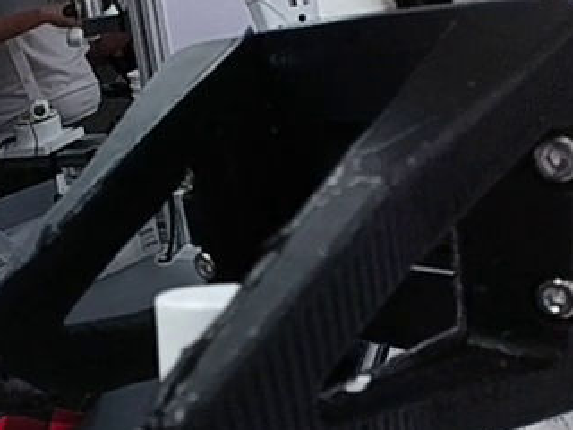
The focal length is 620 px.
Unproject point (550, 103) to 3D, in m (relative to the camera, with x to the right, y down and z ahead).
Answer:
(0.034, -0.015, 0.075)

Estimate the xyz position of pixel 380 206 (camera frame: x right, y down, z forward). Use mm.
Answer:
(10, -1, 63)

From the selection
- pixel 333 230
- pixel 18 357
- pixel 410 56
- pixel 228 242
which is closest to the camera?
pixel 333 230

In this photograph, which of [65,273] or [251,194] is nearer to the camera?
[65,273]

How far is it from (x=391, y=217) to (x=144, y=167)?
5.3 centimetres

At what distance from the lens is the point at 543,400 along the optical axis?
8.7 centimetres

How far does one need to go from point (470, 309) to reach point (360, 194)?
42 mm

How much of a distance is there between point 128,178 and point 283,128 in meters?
0.04

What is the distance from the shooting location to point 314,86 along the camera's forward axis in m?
0.12

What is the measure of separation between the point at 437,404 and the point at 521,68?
0.04m

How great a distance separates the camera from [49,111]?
131.3 cm

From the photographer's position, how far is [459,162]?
0.07 meters

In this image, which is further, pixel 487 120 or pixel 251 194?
pixel 251 194

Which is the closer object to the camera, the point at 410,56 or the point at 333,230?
the point at 333,230

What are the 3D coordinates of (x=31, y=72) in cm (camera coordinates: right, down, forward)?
(-58.1, -34.0, 132.5)

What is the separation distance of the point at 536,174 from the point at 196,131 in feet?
0.20

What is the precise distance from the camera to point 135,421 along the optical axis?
1.631 feet

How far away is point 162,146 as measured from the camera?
0.10 m

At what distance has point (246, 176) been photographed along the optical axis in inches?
4.83

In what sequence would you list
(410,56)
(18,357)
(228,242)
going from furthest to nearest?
(228,242)
(410,56)
(18,357)

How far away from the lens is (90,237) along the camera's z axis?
9.4cm

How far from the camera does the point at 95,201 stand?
0.10m

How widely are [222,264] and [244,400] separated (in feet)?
0.25
